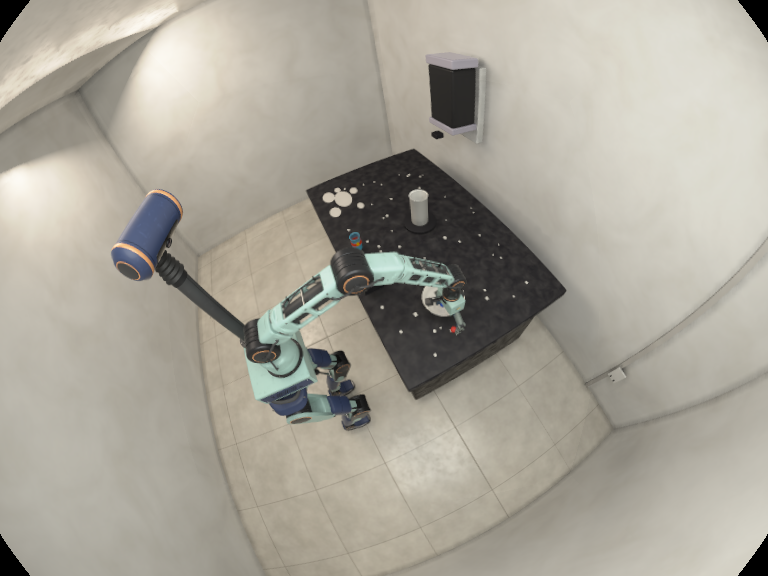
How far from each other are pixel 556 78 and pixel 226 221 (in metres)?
3.158

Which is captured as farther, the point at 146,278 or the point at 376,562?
the point at 376,562

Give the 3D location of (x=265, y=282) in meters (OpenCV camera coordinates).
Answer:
(-1.102, -0.051, 2.397)

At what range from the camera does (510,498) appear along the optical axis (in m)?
1.221

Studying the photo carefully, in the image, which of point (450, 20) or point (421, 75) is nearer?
point (450, 20)

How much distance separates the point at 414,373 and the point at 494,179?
53.29 inches

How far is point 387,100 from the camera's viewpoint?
2382 mm

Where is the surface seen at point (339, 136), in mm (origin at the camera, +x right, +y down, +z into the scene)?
(-469, -1596, 2571)

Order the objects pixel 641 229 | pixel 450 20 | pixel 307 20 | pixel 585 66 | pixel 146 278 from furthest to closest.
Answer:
pixel 307 20 > pixel 450 20 > pixel 641 229 > pixel 585 66 > pixel 146 278

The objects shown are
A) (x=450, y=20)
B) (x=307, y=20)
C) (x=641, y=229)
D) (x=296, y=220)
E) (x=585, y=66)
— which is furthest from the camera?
(x=296, y=220)

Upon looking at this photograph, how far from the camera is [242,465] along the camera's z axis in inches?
60.03

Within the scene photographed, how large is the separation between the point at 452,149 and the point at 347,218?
1.027m

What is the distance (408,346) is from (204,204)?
2.612 m

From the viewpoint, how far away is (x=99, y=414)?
0.744 m

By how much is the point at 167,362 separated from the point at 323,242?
174.9 cm

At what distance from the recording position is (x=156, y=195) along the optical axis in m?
0.447

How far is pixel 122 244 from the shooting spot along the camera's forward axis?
0.364m

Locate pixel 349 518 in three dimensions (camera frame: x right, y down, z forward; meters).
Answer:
(-0.217, 1.447, 1.291)

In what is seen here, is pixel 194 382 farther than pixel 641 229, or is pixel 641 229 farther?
pixel 194 382

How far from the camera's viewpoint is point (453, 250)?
138.4 centimetres

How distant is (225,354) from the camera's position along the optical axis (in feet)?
6.698

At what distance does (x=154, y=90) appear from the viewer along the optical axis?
4.249 ft

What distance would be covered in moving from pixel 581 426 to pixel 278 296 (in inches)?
102.14
